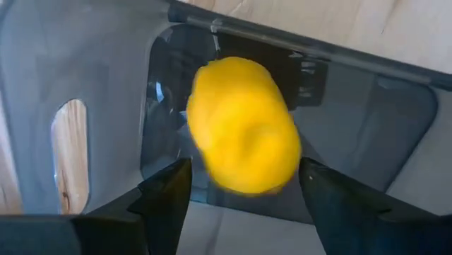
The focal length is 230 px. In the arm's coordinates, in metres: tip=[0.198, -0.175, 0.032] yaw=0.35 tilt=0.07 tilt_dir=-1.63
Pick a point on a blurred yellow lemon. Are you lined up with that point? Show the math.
Blurred yellow lemon: pixel (244, 124)
Where the gripper would land: (248, 169)
Gap right in the image ~ -0.003 m
Gap up in the image ~ 0.026 m
Image right, in the arm's axes = (cos(yaw), sin(yaw)) = (cos(0.35), sin(0.35)) = (0.939, 0.343)
Image up, in the arm's axes = (-sin(yaw), cos(yaw)) = (-0.343, 0.939)
Move = gap right * image right + gap up * image up = -0.003 * (0.939, 0.343) + 0.026 * (-0.343, 0.939) = (-0.012, 0.023) m
Goal = tip + move = (0.198, -0.175) + (-0.012, 0.023) = (0.186, -0.152) m
Distance to move = sqrt((-0.012)**2 + 0.023**2) = 0.026 m
Lined up (within 0.02 m)? 0.026 >= 0.02, so no
